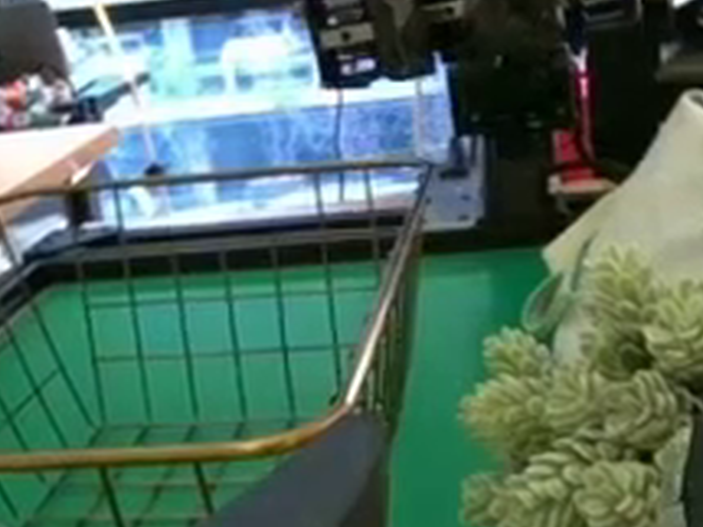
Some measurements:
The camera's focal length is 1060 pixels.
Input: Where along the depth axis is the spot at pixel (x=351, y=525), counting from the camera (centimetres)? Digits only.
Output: 8.2
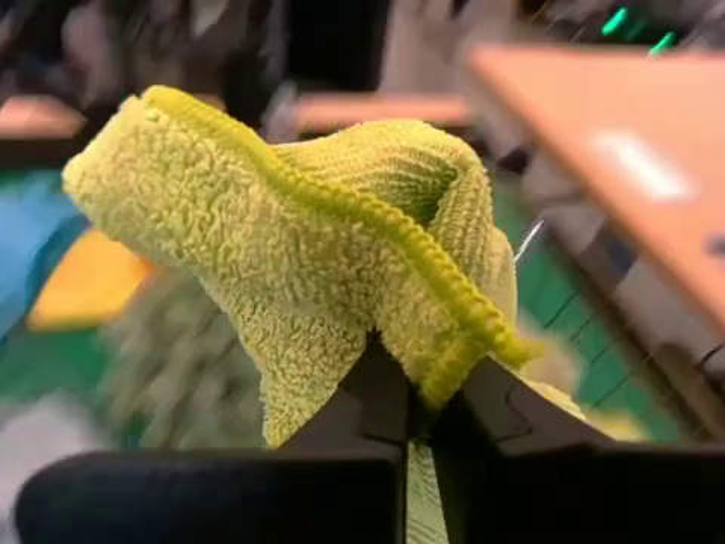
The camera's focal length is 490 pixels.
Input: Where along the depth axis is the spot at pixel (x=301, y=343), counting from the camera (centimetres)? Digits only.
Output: 10.9
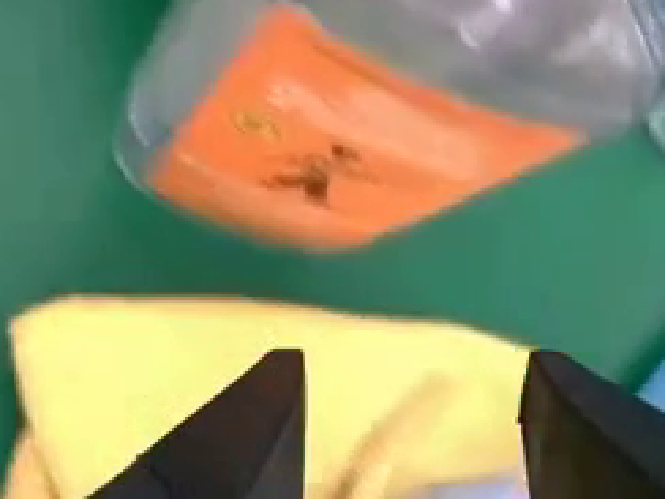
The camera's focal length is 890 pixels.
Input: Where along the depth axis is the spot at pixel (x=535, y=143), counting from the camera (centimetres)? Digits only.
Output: 16.3
